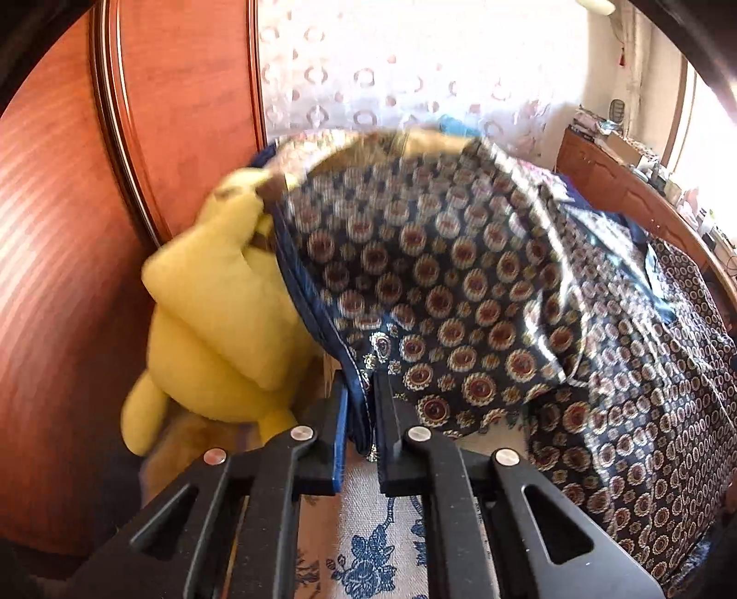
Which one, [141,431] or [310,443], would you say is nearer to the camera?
[310,443]

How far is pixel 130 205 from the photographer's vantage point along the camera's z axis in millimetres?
395

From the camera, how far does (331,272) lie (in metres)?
0.159

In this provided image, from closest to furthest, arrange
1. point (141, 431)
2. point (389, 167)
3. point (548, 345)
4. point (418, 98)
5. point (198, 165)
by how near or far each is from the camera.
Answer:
point (548, 345), point (389, 167), point (141, 431), point (198, 165), point (418, 98)

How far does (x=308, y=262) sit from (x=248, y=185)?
0.917 ft

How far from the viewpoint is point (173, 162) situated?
1.585ft

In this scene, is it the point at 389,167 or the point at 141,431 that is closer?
the point at 389,167

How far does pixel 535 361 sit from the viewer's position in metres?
0.119

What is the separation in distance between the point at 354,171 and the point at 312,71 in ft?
6.428

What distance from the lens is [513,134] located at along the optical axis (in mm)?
1619

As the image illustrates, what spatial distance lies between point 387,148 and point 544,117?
2279mm

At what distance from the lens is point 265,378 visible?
0.846ft

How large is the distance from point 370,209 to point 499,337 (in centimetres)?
10.2

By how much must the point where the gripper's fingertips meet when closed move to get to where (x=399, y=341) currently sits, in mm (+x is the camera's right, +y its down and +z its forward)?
(21, -18, 20)

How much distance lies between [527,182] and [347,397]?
0.674ft

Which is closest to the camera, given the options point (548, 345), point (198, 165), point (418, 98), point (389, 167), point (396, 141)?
point (548, 345)

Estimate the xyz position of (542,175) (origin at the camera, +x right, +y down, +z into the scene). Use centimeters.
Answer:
(94.2, -70.1, 113.4)

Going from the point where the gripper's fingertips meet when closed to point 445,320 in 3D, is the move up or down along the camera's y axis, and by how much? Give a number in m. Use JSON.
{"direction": "up", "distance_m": 0.029}

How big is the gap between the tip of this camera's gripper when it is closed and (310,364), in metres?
0.193

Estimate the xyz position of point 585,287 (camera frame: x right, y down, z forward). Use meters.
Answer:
(0.200, -0.020, 0.195)

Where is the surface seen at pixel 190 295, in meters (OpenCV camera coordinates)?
(-0.163, -0.015, 0.239)

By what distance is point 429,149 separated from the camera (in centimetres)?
22.4

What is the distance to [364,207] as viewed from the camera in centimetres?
16.3

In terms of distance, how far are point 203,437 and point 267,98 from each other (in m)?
2.136

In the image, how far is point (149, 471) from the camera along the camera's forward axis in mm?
245

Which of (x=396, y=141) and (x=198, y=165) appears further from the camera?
(x=198, y=165)

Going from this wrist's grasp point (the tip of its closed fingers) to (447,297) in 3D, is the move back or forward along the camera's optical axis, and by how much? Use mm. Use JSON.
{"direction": "forward", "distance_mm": 21}
